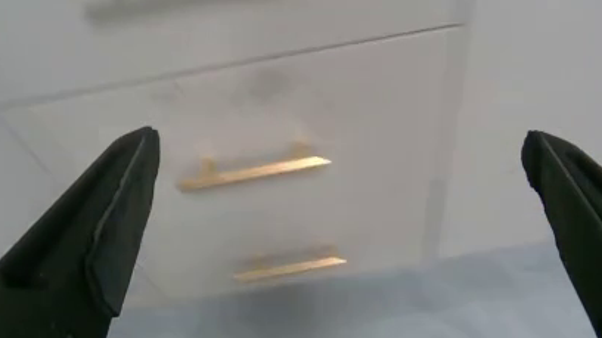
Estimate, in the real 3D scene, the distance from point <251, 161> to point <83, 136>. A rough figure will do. Somewhere around 16 centimeters.
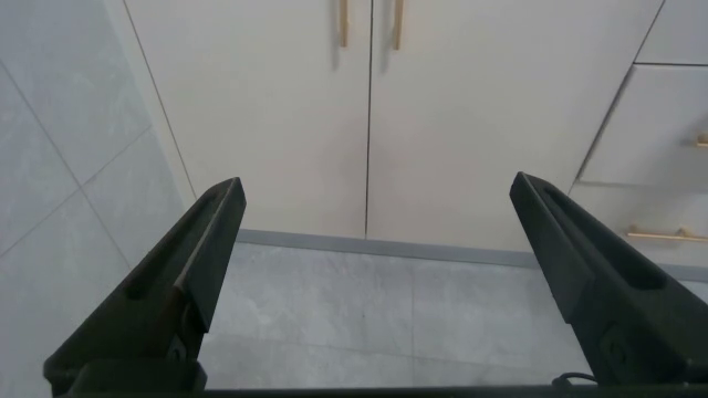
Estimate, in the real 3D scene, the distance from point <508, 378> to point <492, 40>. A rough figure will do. Somewhere around 64 centimeters.
